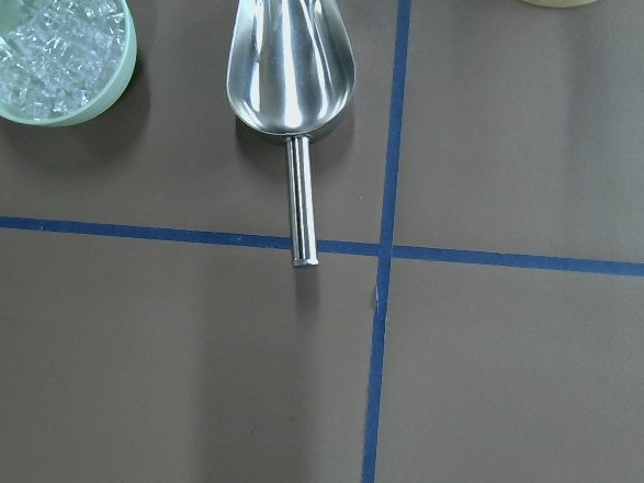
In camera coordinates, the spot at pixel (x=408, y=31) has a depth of 0.415 m.
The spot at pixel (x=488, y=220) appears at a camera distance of 0.400 m.
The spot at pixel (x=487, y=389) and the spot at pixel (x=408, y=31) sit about 0.291 m from each other.
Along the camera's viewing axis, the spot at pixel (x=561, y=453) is 0.384 m out.
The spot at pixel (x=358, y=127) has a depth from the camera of 0.412 m.
